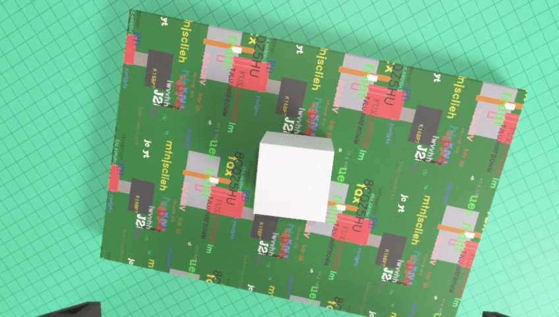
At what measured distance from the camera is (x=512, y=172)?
1.003 ft

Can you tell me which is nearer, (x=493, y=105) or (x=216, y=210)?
(x=493, y=105)

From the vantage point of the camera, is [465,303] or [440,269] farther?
[465,303]

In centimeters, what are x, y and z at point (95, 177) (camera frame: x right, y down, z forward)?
(-12.9, 1.3, 32.7)

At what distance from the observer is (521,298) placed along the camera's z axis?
324mm

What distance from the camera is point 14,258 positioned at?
345mm

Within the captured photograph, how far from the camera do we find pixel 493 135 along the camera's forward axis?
0.281 m

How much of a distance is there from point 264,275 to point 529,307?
187 millimetres

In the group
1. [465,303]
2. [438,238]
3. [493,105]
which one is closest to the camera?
[493,105]

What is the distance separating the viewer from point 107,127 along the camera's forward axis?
0.318 meters

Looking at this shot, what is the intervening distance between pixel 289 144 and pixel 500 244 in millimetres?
171

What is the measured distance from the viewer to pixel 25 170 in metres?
0.329

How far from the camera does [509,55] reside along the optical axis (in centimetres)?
29.0

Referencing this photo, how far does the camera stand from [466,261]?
0.983 ft

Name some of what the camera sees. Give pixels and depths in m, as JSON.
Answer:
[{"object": "book", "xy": [382, 181], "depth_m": 0.292}, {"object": "block", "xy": [293, 176], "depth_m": 0.254}]

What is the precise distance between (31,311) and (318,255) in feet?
0.742

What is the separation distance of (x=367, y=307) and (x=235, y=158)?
0.439 feet

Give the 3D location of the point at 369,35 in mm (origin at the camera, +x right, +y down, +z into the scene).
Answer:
(57, -77, 293)
